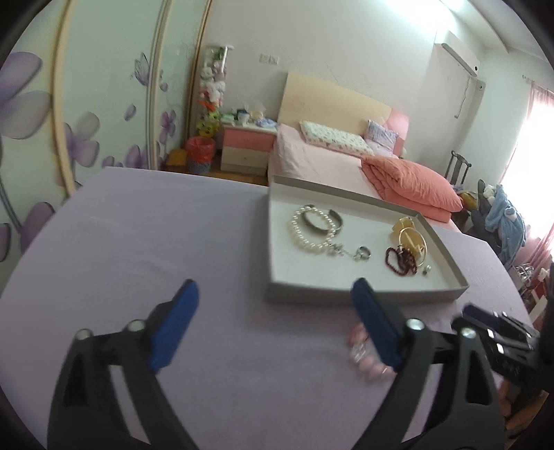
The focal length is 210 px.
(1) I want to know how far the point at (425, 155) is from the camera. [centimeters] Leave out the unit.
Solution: 227
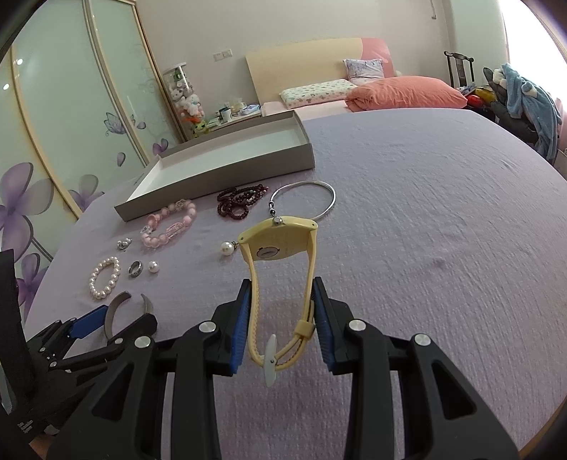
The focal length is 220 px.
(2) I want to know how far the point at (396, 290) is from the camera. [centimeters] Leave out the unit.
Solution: 14
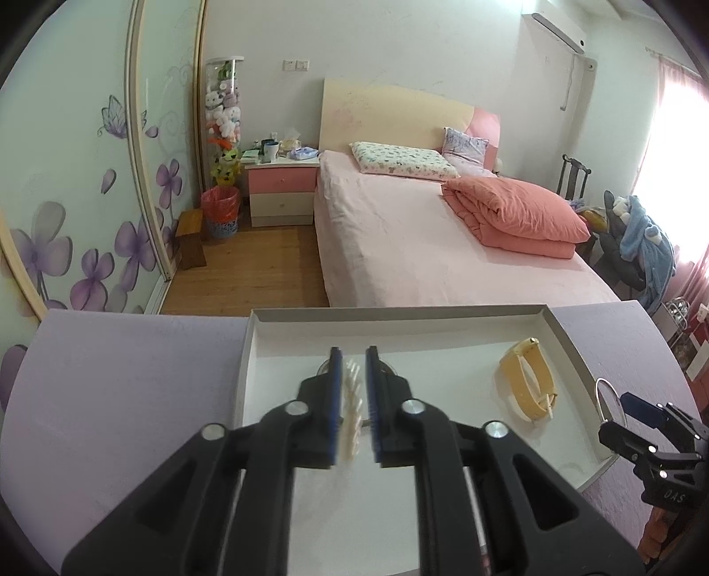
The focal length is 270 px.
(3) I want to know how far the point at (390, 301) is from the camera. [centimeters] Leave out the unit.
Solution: 75
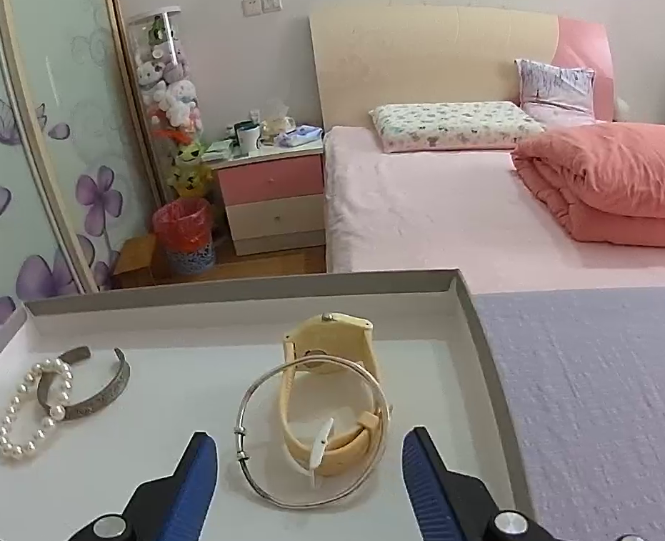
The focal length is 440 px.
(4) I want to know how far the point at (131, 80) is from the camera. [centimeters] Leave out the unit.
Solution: 185
